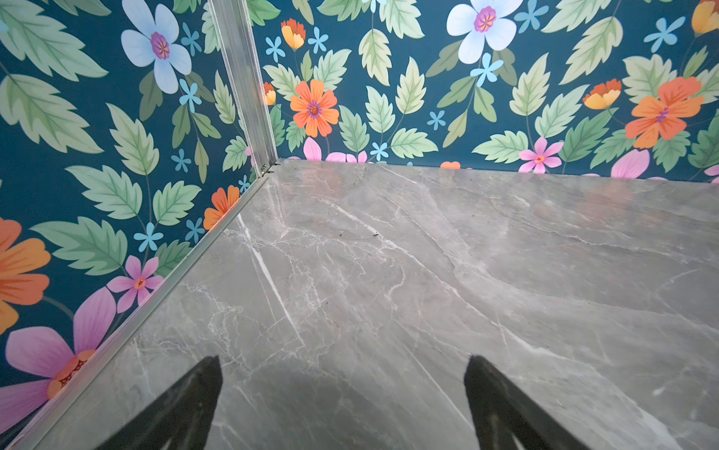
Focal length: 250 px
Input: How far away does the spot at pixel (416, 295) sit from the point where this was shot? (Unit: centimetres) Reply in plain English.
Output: Along the camera's viewing axis, the spot at pixel (416, 295) is 23.1 centimetres out.
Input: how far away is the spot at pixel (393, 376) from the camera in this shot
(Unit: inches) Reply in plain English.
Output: The spot at pixel (393, 376) has a depth from the camera of 7.1 inches.
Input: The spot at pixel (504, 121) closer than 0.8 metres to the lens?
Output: Yes.
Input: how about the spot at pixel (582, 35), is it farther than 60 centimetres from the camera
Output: No.
